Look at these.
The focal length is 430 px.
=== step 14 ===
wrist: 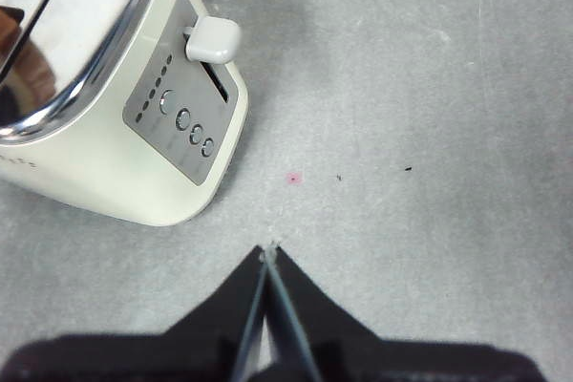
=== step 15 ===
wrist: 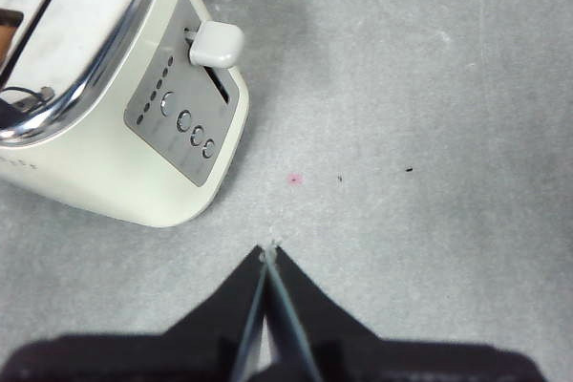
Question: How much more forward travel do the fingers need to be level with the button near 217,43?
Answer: 139 millimetres

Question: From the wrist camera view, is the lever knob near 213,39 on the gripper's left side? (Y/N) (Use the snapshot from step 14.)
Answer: Y

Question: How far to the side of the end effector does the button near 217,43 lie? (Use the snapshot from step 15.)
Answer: 32 millimetres to the left

